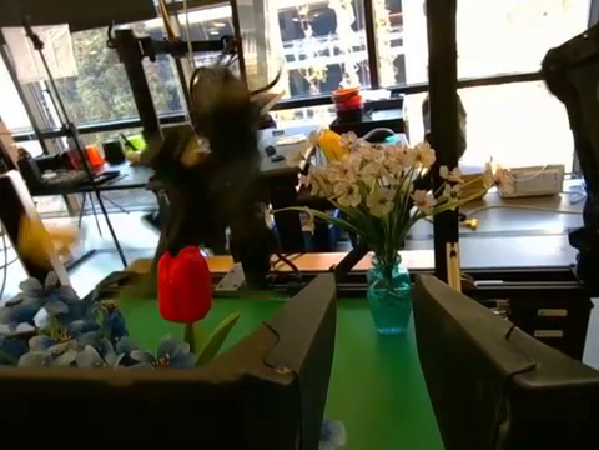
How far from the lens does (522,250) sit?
2530 millimetres

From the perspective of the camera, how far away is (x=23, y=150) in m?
2.51

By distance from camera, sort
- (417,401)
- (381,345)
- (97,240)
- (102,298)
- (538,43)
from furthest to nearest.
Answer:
(97,240)
(538,43)
(102,298)
(381,345)
(417,401)

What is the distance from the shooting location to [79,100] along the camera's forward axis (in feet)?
12.09

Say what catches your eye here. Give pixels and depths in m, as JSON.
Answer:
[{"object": "small blue-green vase", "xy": [388, 296], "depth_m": 0.618}]

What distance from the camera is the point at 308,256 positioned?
92.7 cm

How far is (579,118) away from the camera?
573 millimetres

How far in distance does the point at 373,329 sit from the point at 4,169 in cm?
256.8

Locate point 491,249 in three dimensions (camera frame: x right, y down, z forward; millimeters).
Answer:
(1277, 162, 2588)

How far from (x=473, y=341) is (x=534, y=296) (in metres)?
0.72

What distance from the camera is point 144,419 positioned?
0.04m

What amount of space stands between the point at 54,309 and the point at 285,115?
3.46 m

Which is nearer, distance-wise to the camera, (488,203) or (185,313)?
(185,313)

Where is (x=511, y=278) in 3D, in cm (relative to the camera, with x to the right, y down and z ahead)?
(39.6, 9.9, 72.3)

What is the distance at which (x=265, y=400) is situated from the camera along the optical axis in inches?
1.94

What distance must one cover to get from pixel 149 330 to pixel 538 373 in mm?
796

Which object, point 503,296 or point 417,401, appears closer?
point 417,401

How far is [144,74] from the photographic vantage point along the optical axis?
3.849 ft
